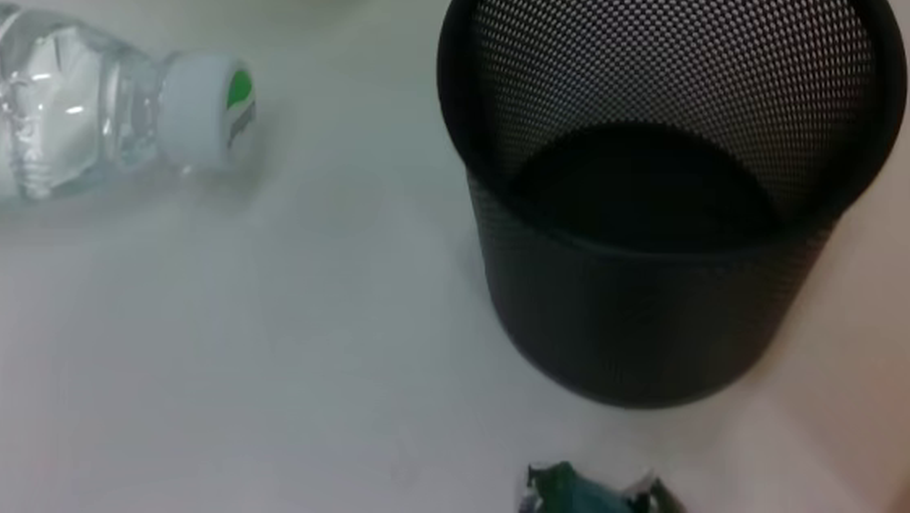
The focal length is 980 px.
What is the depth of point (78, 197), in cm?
30.2
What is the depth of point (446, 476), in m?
0.245
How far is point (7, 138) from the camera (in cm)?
26.8
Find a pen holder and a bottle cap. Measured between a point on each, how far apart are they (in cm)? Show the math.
Pen holder: pixel (667, 142), depth ≈ 27.6 cm
Bottle cap: pixel (205, 107), depth ≈ 26.3 cm
Offset in the image plane ≈ 12.8 cm
Depth offset = 27.6 − 26.3 = 1.3 cm
Straight-line distance = √(offset in the image plane² + depth offset²) = √(12.8² + 1.3²) = 12.9 cm
